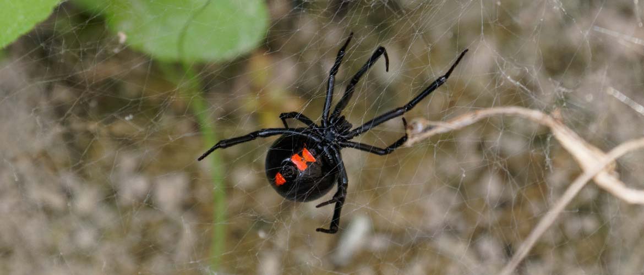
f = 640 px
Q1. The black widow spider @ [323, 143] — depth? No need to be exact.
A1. Roughly 8 cm.

